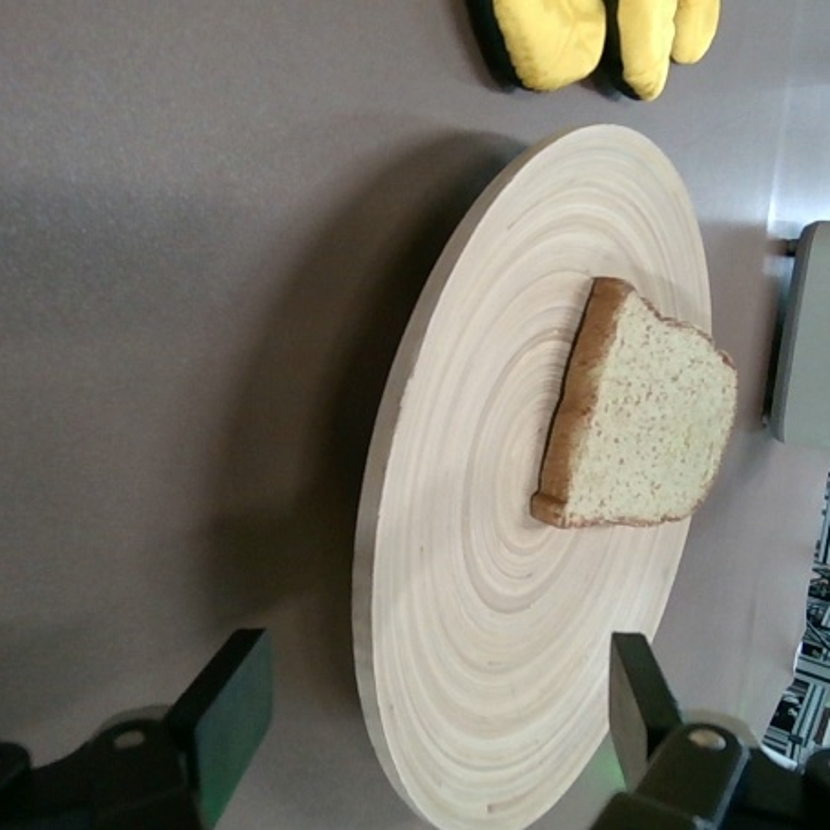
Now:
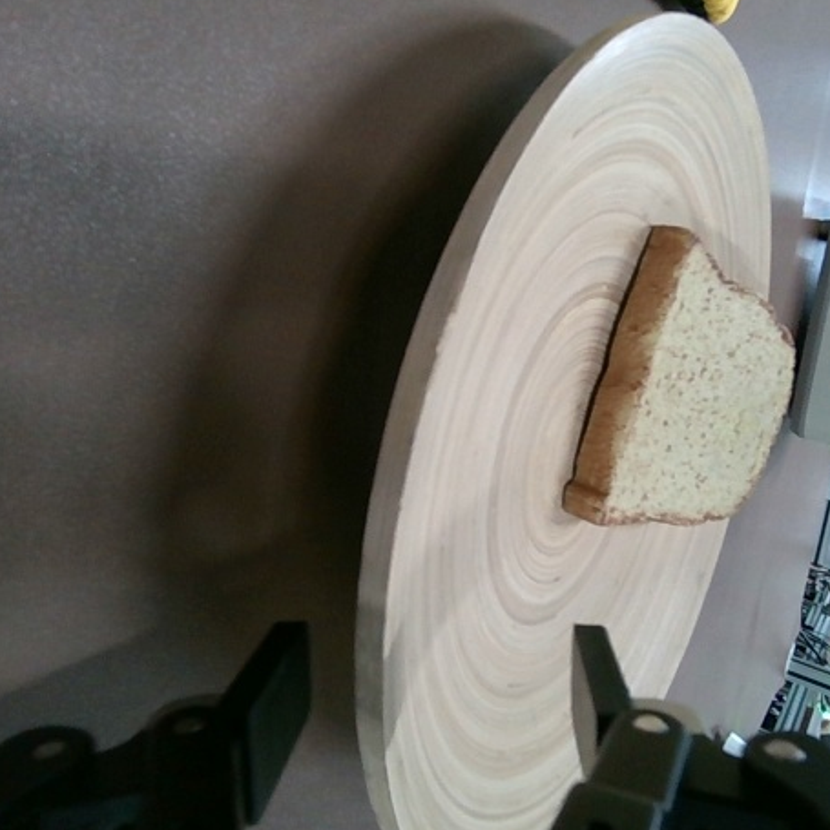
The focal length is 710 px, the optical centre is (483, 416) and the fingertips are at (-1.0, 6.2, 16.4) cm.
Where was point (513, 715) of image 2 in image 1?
[494, 688]
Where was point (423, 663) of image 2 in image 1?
[408, 636]
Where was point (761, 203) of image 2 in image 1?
[695, 248]
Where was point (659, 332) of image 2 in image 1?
[603, 366]
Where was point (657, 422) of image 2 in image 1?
[608, 440]
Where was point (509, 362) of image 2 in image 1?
[472, 400]
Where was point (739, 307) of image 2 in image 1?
[678, 338]
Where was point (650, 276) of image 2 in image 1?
[594, 319]
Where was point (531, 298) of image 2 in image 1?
[487, 349]
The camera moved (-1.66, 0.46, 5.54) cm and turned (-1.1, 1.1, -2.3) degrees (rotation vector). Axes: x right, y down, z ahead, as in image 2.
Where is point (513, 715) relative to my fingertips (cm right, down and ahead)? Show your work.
Match in image 1: (494, 688)
Lens distortion: small
Corrected for the turn = (494, 688) rotated by (1.1, -1.1, 2.3) degrees = (470, 672)
Parallax in x = 470 − 513 = -43 px
Pixels from centre = 470 − 483 = -13 px
Depth = (focal length × move right − pixels from centre × move ahead) / parallax = (710 × (-1.66) − (-13) × 5.54) / (-43) = (-1178.6 − (-72.02)) / (-43) = -1106.58 / (-43) = 25.7 cm
Right of the camera = (x − centre x) × depth / focal length = (513 − 483) × 25.7 / 710 = 1.1 cm
Down from the camera = (y − centre y) × depth / focal length = (715 − 416) × 25.7 / 710 = 10.8 cm
Offset = (right, down, depth) − fingertips = (1.1, 10.8, 25.7) − (-1.0, 6.2, 16.4) = (2.1, 4.6, 9.3) cm
Between the fingers? no
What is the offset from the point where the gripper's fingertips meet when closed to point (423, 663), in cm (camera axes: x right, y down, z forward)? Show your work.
Match in image 1: (408, 636)
Lens distortion: small
Corrected for the turn = (408, 636) rotated by (1.1, -1.1, 2.3) degrees = (386, 618)
Parallax in y = 618 − 663 = -45 px
Pixels from centre = 618 − 416 = 202 px
Depth = (focal length × move down − pixels from centre × move ahead) / parallax = (710 × 0.46 − 202 × 5.54) / (-45) = (326.6 − 1119.08) / (-45) = -792.48 / (-45) = 17.6 cm
Right of the camera = (x − centre x) × depth / focal length = (423 − 483) × 17.6 / 710 = -1.5 cm
Down from the camera = (y − centre y) × depth / focal length = (663 − 416) × 17.6 / 710 = 6.1 cm
Offset = (right, down, depth) − fingertips = (-1.5, 6.1, 17.6) − (-1.0, 6.2, 16.4) = (-0.5, -0.1, 1.2) cm
Between the fingers? maybe
